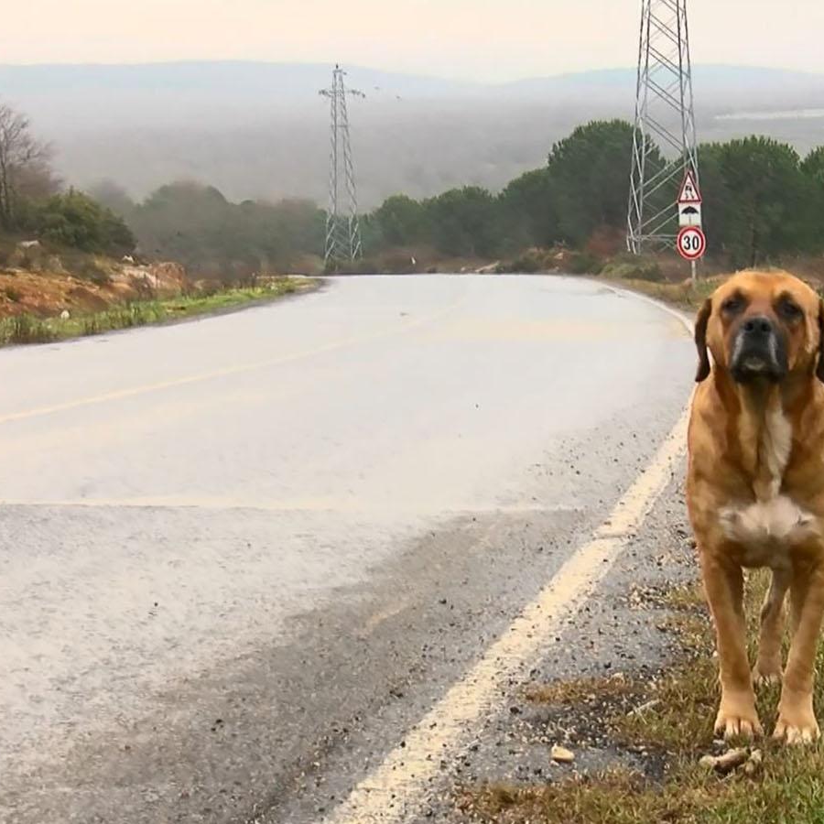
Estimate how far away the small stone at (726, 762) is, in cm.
342.4
